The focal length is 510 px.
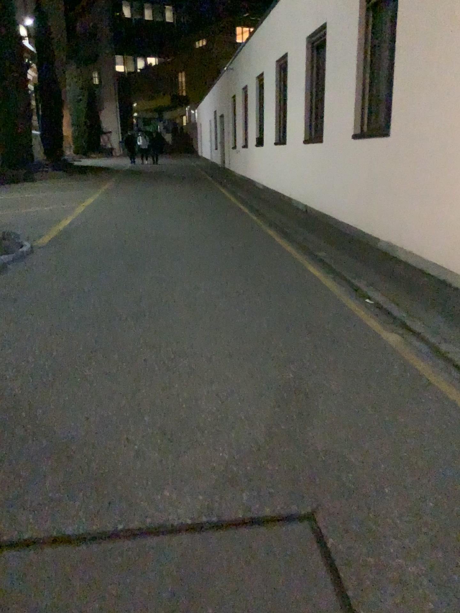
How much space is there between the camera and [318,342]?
3600 millimetres

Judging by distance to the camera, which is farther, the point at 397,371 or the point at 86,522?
the point at 397,371

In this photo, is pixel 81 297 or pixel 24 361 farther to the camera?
pixel 81 297

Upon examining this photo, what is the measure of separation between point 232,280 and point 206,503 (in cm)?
314

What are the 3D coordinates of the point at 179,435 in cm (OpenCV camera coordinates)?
(-24, 66, 247)

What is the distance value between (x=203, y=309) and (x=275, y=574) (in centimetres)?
270

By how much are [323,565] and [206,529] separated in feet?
1.44

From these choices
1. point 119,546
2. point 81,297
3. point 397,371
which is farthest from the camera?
point 81,297

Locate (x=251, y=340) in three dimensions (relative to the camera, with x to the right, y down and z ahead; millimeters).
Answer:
(161, 288, 3635)

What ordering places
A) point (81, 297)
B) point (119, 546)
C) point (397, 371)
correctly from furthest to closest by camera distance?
point (81, 297) → point (397, 371) → point (119, 546)

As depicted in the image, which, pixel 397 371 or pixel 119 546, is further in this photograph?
pixel 397 371

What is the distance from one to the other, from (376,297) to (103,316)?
2.37 meters

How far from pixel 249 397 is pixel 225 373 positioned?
33 cm

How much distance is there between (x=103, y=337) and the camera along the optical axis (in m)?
3.63

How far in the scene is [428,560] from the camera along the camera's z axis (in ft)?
5.76

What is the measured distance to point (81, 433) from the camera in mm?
2480

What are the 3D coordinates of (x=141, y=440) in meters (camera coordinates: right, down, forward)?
(-0.42, 0.67, 2.43)

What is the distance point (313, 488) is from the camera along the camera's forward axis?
2.11 metres

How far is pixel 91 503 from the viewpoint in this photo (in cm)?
202

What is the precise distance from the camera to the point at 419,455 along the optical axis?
2.32m

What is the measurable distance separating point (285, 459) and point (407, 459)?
21.7 inches

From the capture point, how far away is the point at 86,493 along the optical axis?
2.07 meters

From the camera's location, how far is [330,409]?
271cm
